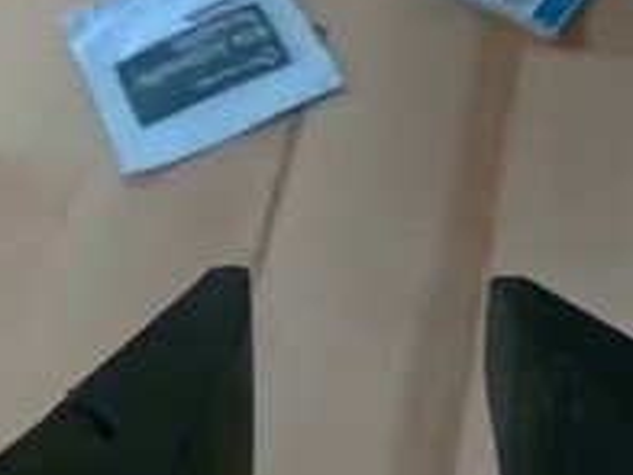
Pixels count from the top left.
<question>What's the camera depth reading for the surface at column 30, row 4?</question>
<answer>24.9 cm</answer>
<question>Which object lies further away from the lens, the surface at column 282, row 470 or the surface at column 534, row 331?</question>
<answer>the surface at column 282, row 470</answer>
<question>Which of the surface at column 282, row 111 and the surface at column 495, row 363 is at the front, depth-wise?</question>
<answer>the surface at column 495, row 363</answer>
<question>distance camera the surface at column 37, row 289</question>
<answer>21.1 cm</answer>
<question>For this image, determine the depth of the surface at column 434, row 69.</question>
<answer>22.7 cm</answer>
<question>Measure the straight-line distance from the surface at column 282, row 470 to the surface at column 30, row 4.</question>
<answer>13.1 cm</answer>
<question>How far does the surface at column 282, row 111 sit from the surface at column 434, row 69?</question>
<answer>3.4 cm</answer>
